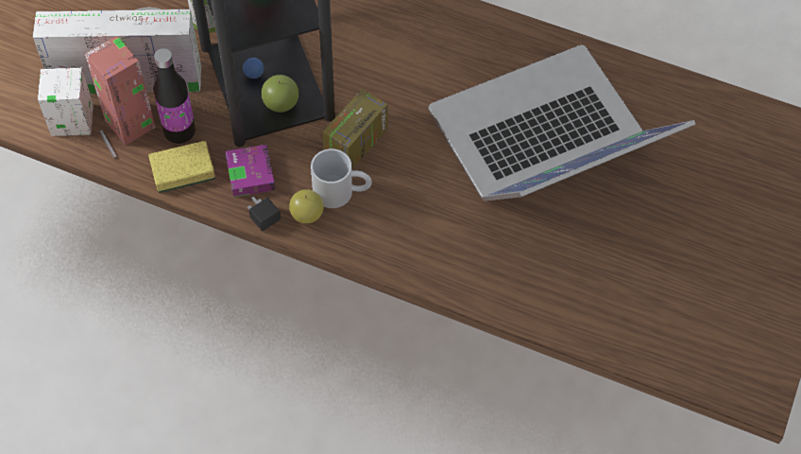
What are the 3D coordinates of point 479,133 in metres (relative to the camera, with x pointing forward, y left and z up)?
(2.542, -0.148, 0.175)

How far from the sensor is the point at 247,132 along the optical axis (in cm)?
254.2

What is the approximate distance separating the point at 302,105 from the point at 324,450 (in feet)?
2.547

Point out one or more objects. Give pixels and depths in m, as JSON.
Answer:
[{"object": "bottle", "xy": [172, 100], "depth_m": 2.416}, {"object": "ball", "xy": [253, 68], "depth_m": 2.574}]

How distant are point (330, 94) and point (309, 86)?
0.396 feet

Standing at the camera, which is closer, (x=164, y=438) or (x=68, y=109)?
(x=68, y=109)

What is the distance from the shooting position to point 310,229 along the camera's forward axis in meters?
2.447

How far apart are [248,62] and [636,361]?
0.916m

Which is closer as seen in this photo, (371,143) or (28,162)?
(371,143)

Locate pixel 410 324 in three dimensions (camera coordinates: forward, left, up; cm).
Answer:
(304.5, -2.2, -22.0)

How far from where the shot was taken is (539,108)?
2.573 meters

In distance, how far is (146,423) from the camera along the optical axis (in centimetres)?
291.7

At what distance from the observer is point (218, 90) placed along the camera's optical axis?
2.597 meters

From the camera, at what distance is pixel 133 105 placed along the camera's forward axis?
2.456 m

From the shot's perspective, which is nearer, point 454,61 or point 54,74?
point 54,74

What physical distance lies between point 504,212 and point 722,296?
16.30 inches

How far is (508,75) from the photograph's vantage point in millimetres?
2611

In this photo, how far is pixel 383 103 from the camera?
2486 mm
